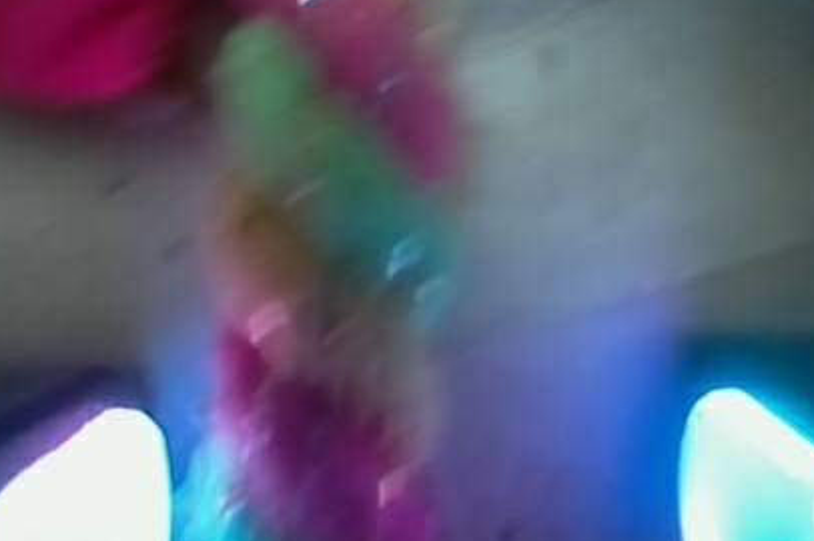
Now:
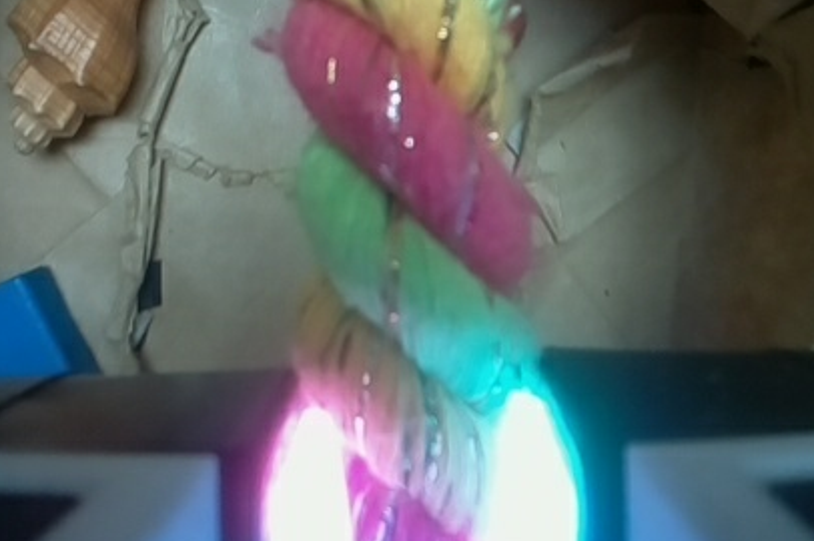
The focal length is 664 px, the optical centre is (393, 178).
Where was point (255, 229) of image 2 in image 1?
out of view
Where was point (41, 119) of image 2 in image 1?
out of view
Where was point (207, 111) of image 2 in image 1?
out of view
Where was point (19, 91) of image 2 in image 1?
out of view
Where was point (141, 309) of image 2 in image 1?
out of view
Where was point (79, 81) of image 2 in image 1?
out of view
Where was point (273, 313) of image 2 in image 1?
out of view
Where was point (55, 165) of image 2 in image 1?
out of view
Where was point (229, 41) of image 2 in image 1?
out of view
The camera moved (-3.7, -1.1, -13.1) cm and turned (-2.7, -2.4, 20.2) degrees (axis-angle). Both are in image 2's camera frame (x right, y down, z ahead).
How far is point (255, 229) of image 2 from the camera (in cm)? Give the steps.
In image 1: out of view, so can't triangulate
Depth by eye ~ 18.8 cm
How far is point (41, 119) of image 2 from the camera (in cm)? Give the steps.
In image 1: out of view, so can't triangulate
Depth by eye ~ 16.3 cm
